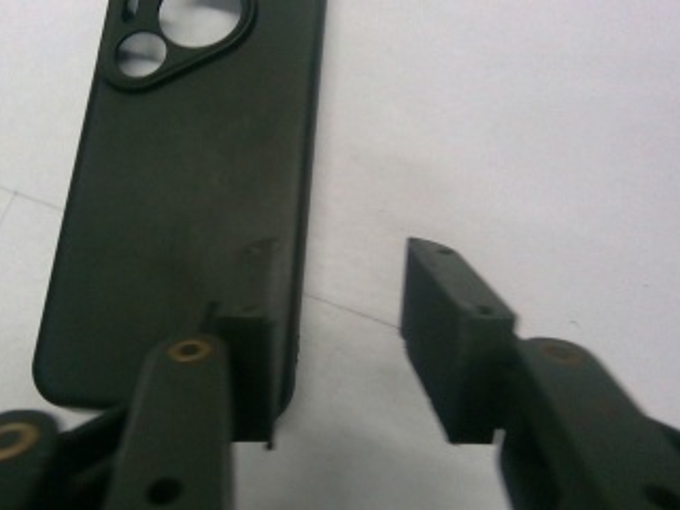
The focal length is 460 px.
Measured point to point, the spot at pixel <75, 139> and the flat black rubbery phone case located at <181, 200> are 2.0 inches apart.
Seen from the camera, the flat black rubbery phone case located at <181, 200> lies at a depth of 5.6 inches.
The spot at pixel <7, 222> lies at roughly 5.8 inches from the camera.
Given the spot at pixel <379, 64> and the spot at pixel <164, 258>, the farther one from the lens is the spot at pixel <379, 64>.
Measured from the camera, the spot at pixel <355, 296> is 5.6 inches away.
The estimated depth of the spot at pixel <383, 489> from the camera is 5.1 inches.
The spot at pixel <309, 294> has a depth from the camera of 5.6 inches.
